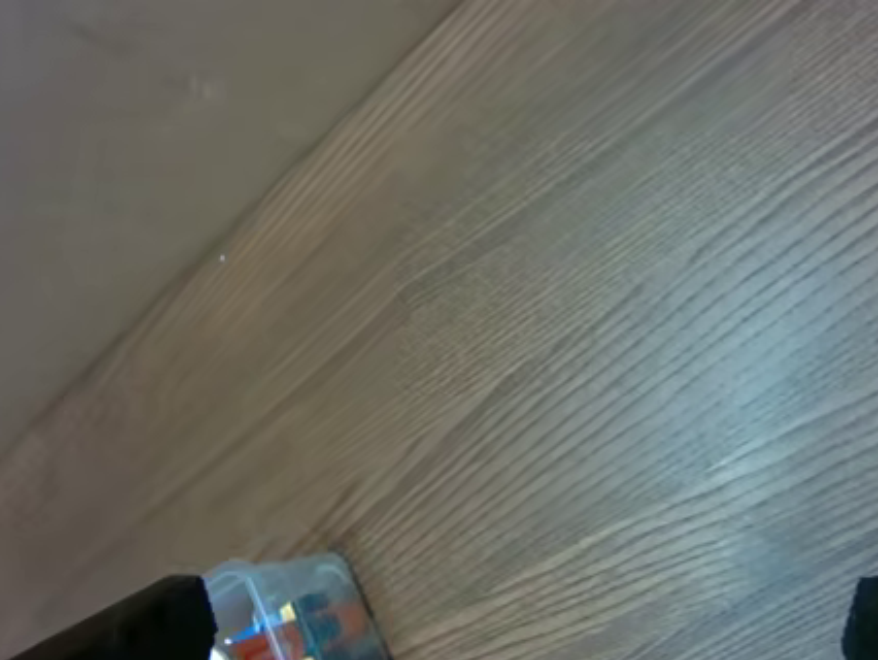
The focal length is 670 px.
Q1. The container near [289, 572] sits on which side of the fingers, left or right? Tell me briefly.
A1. Pretty sure it's left.

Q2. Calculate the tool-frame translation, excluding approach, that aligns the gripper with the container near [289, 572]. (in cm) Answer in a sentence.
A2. It's 16.1 centimeters left and 24.9 centimeters down in the gripper's frame.

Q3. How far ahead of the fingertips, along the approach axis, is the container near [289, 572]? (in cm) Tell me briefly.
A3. 28.9 centimeters ahead.

